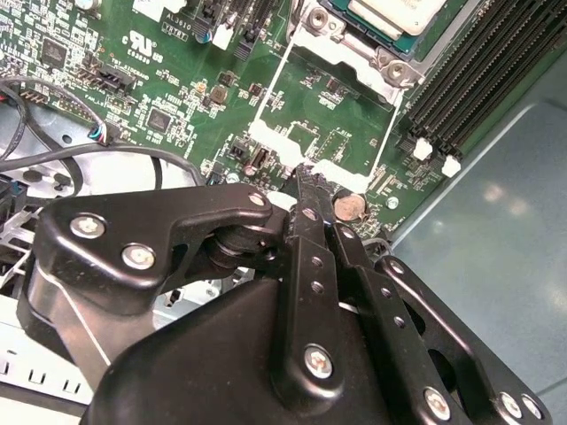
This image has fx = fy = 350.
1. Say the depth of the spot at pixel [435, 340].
It's about 0.099 m away.
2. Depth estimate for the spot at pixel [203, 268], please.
Looks like 0.104 m.
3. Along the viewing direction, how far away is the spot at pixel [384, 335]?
Its depth is about 0.078 m.
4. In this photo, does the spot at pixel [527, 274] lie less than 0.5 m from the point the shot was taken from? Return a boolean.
true
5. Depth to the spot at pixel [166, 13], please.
The depth is 0.165 m.
